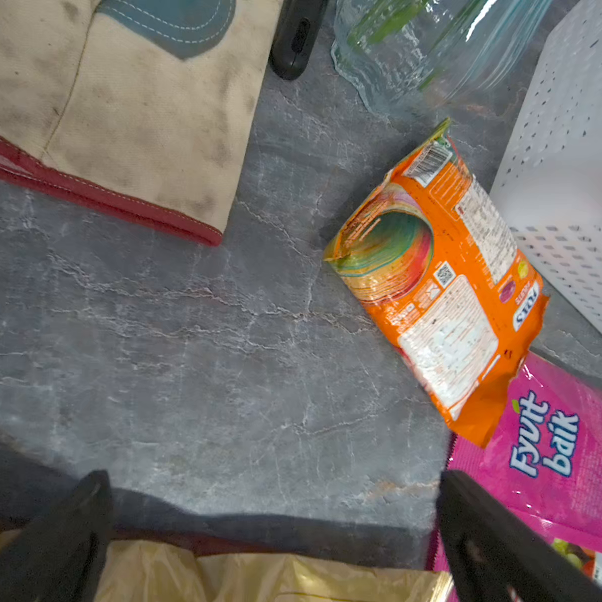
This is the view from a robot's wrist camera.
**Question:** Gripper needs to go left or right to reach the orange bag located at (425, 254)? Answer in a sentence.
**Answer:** The answer is right.

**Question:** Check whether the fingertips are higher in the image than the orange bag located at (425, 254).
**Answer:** No.

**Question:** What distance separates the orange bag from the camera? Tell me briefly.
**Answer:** Somewhere near 20.0 centimeters.

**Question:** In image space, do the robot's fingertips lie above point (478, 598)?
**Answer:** Yes.

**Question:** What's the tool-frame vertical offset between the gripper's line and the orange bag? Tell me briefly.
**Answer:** Just 1.9 centimeters up.

